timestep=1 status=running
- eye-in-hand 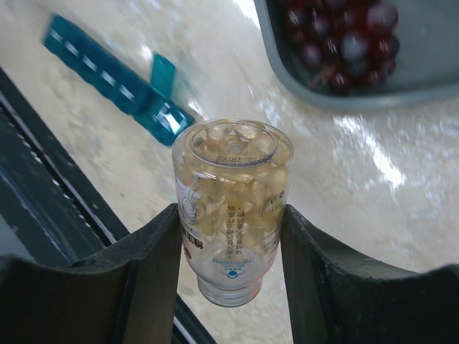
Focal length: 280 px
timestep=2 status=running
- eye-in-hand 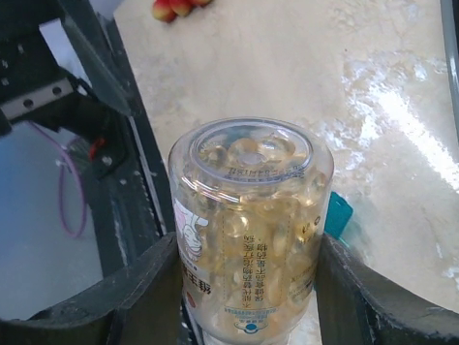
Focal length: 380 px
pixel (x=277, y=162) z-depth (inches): 4.3
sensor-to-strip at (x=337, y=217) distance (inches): 12.5
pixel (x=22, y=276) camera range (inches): 25.8
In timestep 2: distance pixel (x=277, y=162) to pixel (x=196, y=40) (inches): 20.5
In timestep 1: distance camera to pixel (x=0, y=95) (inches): 15.0
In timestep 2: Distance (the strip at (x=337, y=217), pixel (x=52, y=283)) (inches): 18.8
